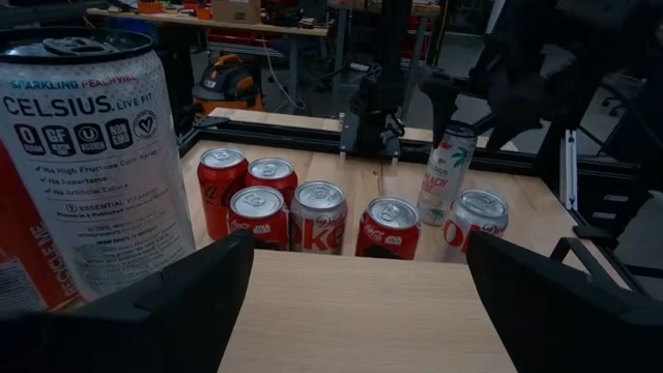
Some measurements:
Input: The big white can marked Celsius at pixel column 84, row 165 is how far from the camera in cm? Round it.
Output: about 12 cm
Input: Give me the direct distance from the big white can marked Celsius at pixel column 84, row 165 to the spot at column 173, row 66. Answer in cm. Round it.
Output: about 308 cm
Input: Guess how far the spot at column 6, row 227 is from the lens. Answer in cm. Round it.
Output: about 16 cm
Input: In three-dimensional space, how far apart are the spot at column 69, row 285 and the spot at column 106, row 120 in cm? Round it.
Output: about 14 cm
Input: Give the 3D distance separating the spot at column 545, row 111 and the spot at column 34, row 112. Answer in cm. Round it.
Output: about 41 cm
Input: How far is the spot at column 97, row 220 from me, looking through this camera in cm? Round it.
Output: about 13 cm
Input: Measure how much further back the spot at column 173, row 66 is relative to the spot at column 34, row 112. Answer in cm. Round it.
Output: about 264 cm
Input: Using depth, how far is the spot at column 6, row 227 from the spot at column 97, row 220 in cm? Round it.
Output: about 7 cm
